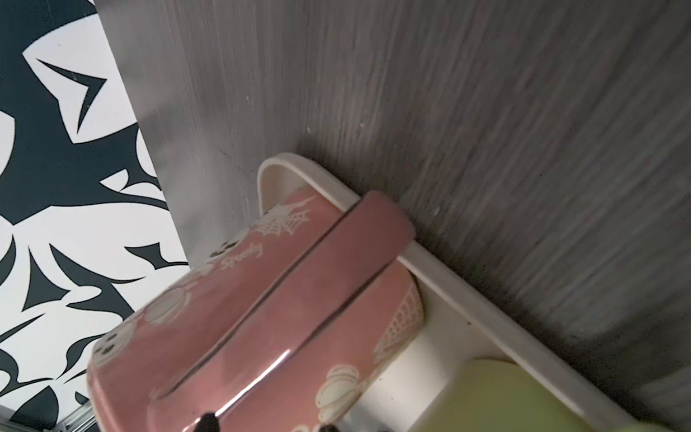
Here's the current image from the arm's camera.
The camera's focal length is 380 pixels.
Is it the point at [657, 165] or the pink mug at [162, 355] that's farther from the camera? Return JSON.
=> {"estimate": "pink mug at [162, 355]"}
Tell me the distance from the viewpoint to the point at [229, 304]. Report lengths in cm. Return JSON.
=> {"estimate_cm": 12.6}
between the point at [474, 381] and the point at [484, 161] which is further from camera
Return JSON.
=> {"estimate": "point at [474, 381]"}
How far are the point at [229, 304] and the pink mug at [162, 355] from each other in cm? Return JSON.
=> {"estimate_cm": 2.7}
Hey, which is nearer the camera, the point at [318, 135] or the point at [231, 261]? Return JSON.
=> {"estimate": "point at [231, 261]"}
Checking: how far is the point at [245, 358] from my camera right now in cm? Return JSON.
=> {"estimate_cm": 11.1}
